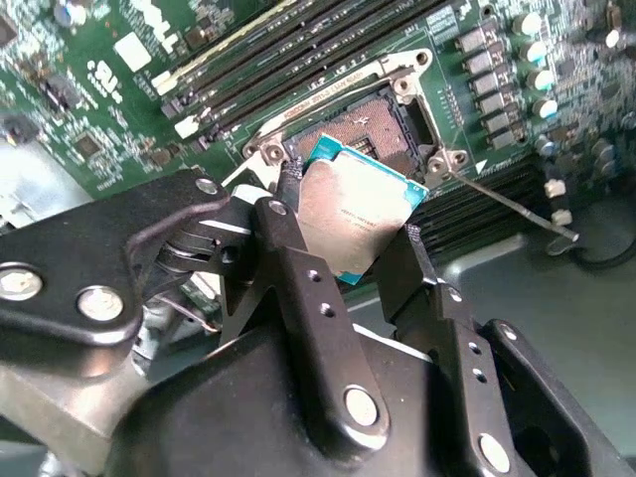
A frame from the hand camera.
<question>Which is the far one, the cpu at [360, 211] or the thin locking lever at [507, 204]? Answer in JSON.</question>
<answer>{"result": "thin locking lever"}</answer>
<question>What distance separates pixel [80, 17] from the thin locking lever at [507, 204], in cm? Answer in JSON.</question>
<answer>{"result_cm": 20.5}</answer>
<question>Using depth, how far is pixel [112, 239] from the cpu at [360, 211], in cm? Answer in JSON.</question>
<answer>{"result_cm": 9.2}</answer>
